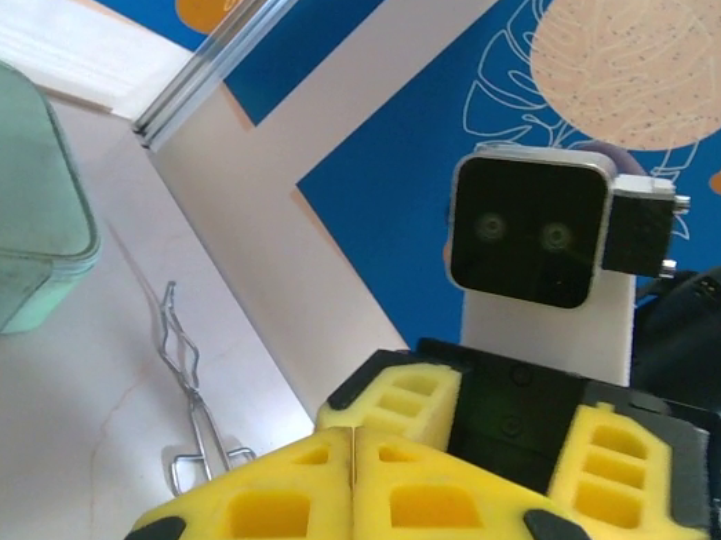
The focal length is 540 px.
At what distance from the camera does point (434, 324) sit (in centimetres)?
69.8

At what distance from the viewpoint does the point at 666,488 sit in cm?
10.9

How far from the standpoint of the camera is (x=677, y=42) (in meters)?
0.597

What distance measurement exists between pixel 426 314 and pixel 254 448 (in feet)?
0.898

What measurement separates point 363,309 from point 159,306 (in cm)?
27.1

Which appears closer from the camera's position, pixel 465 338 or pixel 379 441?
pixel 379 441

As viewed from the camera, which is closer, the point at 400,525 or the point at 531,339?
the point at 400,525

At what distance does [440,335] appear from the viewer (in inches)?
27.35

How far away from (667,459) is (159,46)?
0.788m

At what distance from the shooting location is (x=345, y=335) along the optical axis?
740mm

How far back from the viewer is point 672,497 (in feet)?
0.348

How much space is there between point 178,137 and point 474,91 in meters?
0.461

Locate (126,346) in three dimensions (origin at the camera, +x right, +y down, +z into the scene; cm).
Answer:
(-21.8, 7.1, 49.8)

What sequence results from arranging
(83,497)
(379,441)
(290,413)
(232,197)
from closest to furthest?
(379,441)
(83,497)
(290,413)
(232,197)

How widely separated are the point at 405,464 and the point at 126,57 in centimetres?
78.2

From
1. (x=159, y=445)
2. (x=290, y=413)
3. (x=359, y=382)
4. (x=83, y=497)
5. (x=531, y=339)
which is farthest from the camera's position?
(x=290, y=413)

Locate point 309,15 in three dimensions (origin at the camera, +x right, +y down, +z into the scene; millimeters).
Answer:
(-73, -363, 756)

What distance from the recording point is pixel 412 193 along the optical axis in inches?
27.85

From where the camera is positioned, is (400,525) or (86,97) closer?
(400,525)

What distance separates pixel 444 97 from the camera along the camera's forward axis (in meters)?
0.691

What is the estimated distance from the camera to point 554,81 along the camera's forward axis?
0.644 meters

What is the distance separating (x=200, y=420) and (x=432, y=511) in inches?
18.88

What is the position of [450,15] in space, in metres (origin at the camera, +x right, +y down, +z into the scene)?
(0.115, -0.327, 0.686)
